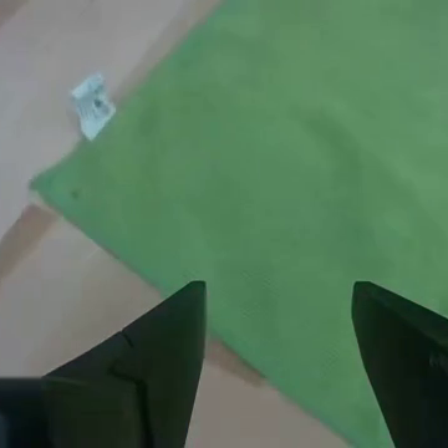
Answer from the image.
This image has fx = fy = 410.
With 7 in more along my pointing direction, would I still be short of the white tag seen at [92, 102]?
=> no
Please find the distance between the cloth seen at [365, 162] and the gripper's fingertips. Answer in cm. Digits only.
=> 13.4
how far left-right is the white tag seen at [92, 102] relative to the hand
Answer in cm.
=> left: 9.1
